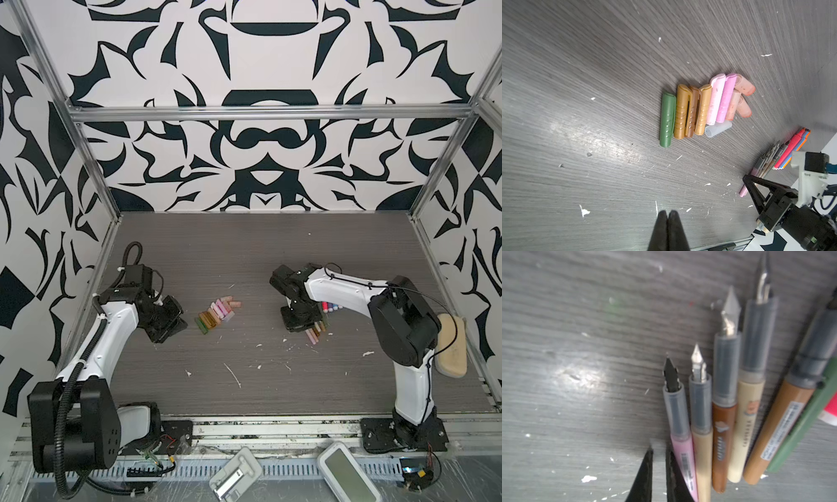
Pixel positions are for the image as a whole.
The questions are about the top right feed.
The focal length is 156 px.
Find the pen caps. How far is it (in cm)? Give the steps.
Pixel: (703, 109)
Edge pixels: (700, 135), (705, 84)
Size in the image = sqrt((705 - 700)^2 + (135 - 84)^2) = 51 px
Actual size: about 5.8 cm
Distance = focal length * actual size / size in the image = 156 * 5.8 / 51 = 17.7 cm
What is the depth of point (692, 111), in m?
0.176
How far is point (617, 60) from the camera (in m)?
0.126
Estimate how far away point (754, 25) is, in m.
0.178
